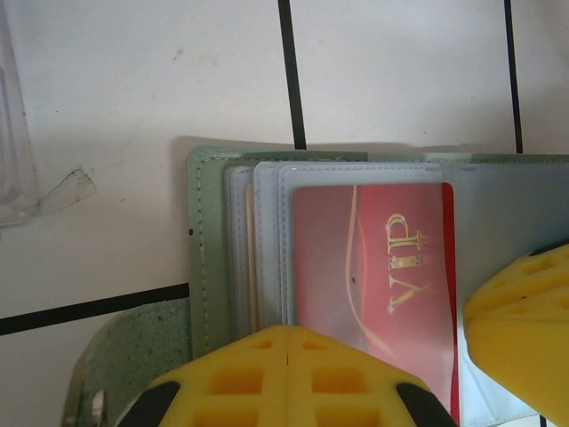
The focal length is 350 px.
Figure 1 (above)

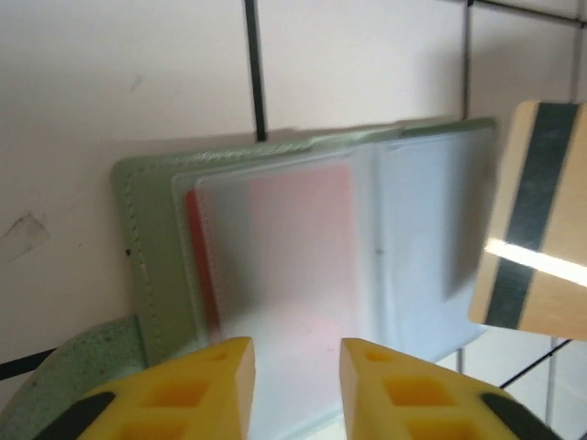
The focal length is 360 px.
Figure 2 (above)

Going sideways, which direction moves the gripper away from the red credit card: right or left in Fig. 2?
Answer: Right.
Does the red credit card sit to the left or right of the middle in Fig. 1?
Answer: Right.
